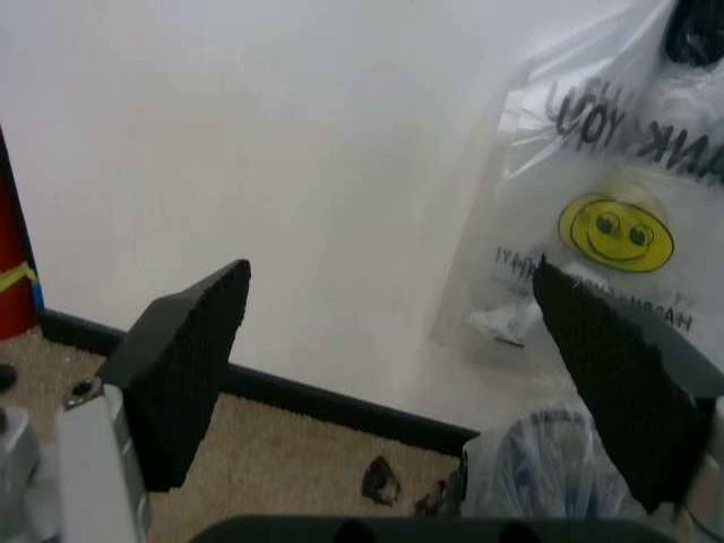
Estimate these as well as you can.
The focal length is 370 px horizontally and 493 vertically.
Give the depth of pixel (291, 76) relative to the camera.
Pixel (291, 76) sits 0.431 meters from the camera.
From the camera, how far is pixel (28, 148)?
The camera is separated from pixel (28, 148) by 0.494 meters.
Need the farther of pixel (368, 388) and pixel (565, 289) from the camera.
Between pixel (368, 388) and pixel (565, 289), the one lying at greater depth is pixel (368, 388).
